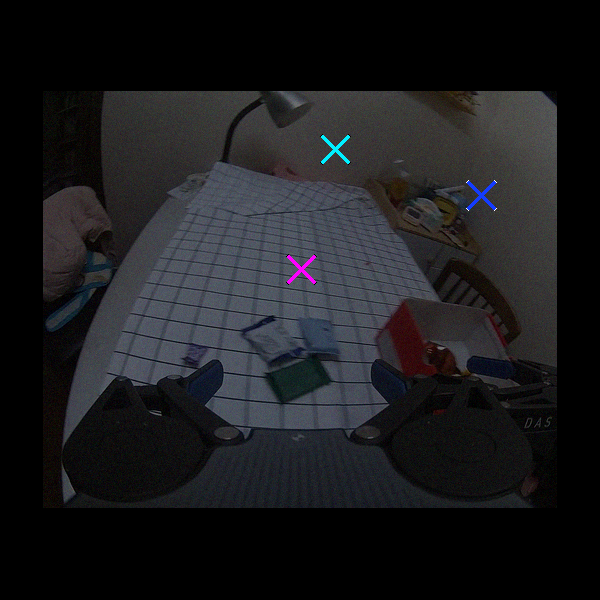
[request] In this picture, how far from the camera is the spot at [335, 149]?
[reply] 0.884 m.
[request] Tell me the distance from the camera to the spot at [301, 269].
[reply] 0.529 m.
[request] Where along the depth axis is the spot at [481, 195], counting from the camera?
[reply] 0.918 m.
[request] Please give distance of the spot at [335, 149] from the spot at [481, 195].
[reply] 0.840 m.
